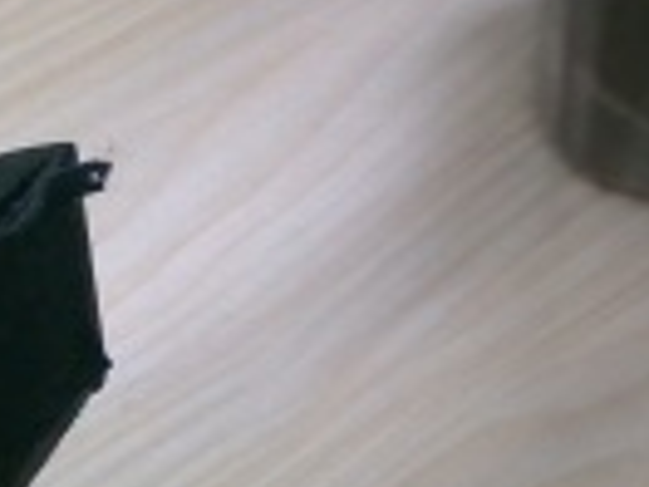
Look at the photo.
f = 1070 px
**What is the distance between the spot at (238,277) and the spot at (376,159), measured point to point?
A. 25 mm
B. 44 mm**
B

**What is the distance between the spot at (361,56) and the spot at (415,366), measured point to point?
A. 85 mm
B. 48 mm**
A

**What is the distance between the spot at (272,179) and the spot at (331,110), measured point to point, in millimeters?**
24 mm

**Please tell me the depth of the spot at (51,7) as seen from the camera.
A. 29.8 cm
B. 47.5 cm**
A

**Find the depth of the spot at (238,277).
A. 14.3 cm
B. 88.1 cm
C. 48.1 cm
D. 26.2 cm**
D

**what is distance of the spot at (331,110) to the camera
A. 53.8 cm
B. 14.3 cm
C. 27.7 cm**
C

